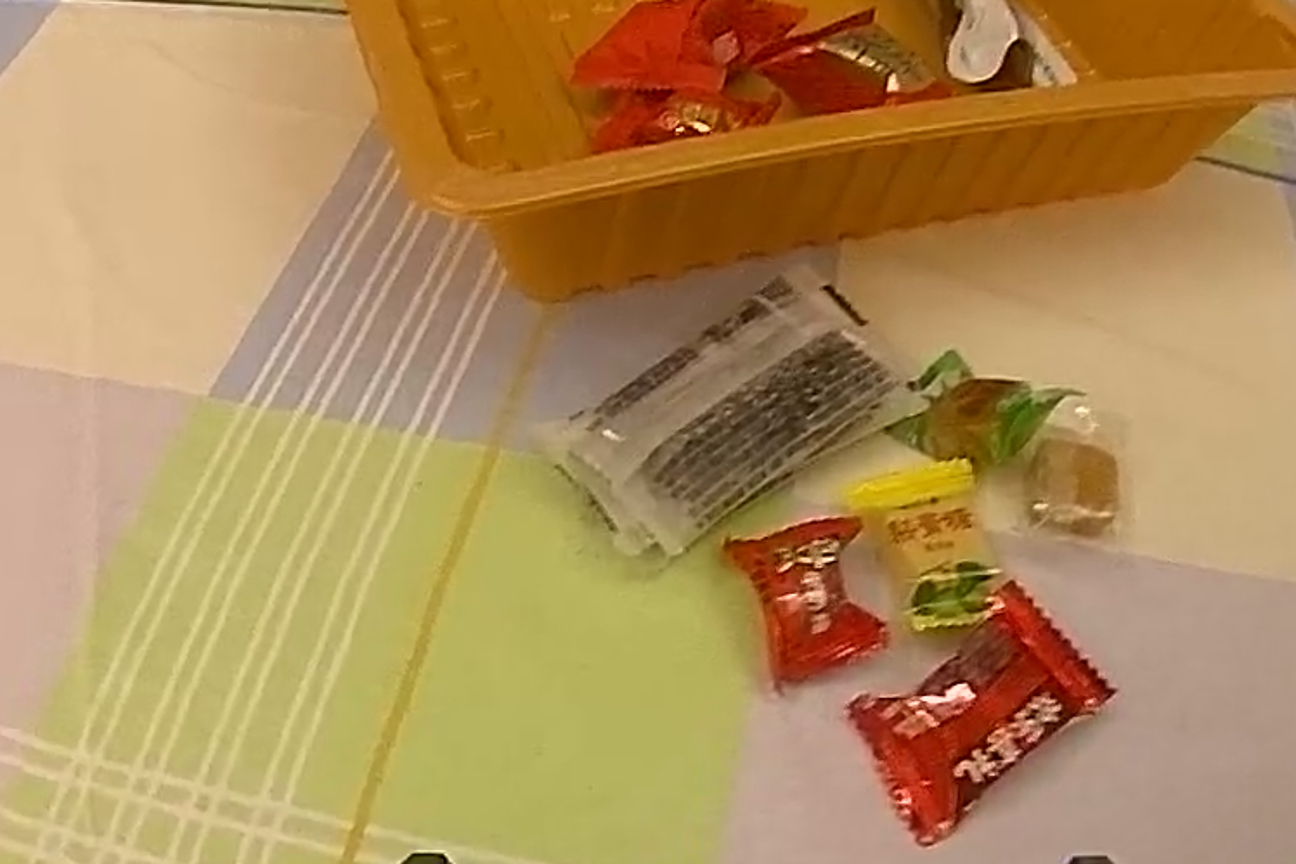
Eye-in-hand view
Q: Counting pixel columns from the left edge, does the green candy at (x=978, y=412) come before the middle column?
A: No.
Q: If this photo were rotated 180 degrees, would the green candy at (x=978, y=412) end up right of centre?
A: No.
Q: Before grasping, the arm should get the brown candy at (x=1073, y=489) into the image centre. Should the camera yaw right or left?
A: Right.
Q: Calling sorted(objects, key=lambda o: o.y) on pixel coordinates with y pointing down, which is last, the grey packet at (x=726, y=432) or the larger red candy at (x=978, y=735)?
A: The larger red candy.
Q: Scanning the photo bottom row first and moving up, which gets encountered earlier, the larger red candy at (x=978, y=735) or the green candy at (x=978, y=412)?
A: The larger red candy.
